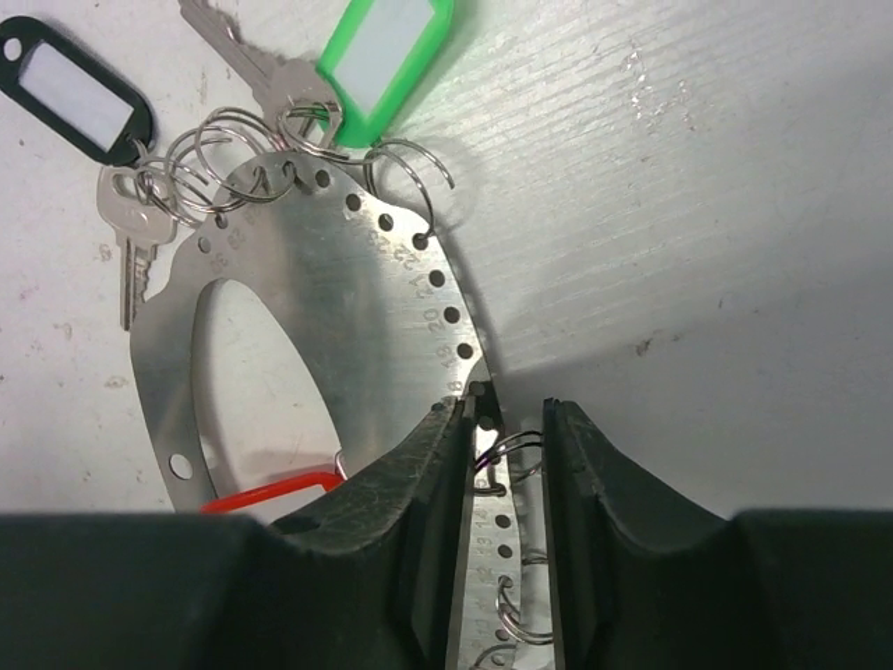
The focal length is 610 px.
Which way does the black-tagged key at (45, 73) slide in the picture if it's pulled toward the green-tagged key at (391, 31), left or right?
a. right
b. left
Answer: a
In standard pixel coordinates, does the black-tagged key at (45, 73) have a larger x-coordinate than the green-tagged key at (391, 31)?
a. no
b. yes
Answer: a
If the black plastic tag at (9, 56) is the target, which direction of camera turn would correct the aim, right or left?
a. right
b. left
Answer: b
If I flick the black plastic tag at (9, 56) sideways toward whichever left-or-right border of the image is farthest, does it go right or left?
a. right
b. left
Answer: a
